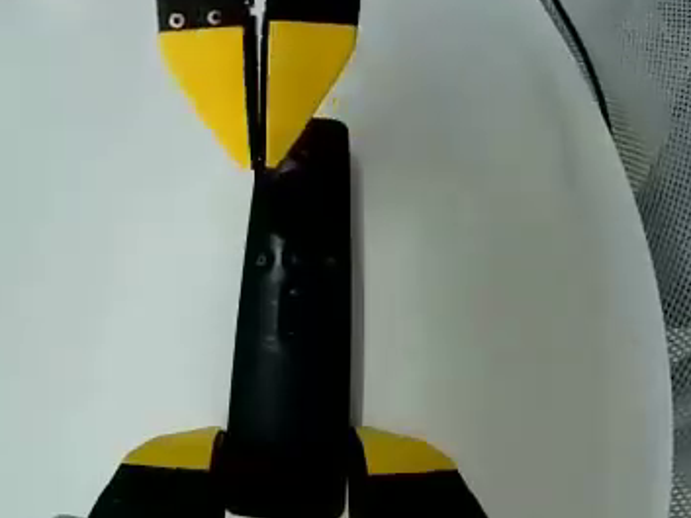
The distance from the camera to the spot at <184, 227> is 165 mm.
The spot at <126, 284> and the spot at <184, 227> are 35 mm apart.
Looking through the camera, the spot at <0, 206> is about 164 mm away.
Along the camera's viewing axis, the spot at <601, 401> is 139 mm out.
